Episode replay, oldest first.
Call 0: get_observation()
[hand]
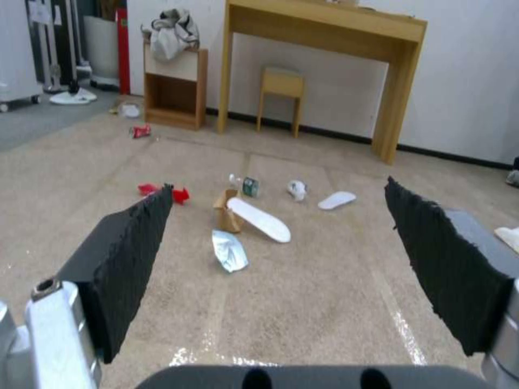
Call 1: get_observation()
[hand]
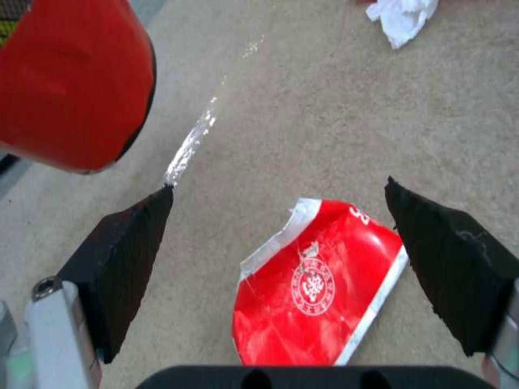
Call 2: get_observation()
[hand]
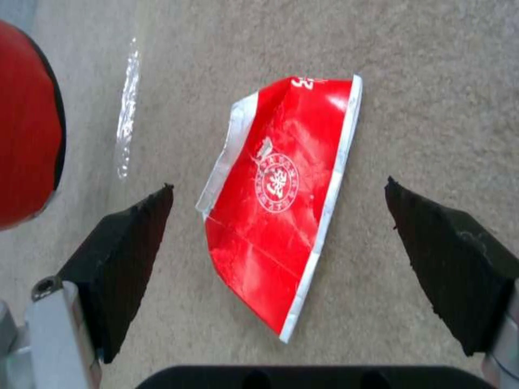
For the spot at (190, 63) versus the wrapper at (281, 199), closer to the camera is the wrapper at (281, 199).
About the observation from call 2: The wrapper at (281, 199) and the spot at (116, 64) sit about 14.9 in from each other.
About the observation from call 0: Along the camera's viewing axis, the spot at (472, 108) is 91.7 in out.
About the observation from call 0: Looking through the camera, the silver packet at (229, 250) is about 34.9 in away.
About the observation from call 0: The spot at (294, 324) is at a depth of 28.6 in.
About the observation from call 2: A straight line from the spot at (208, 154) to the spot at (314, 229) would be 5.8 in long.
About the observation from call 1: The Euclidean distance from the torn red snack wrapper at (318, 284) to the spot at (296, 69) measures 11.4 in.
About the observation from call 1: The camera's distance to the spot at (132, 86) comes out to 11.7 in.
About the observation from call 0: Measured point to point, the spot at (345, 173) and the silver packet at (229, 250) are 43.8 in apart.
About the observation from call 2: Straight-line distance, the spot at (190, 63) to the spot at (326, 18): 7.0 in.
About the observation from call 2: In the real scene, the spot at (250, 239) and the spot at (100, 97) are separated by 15.3 in, point to point.
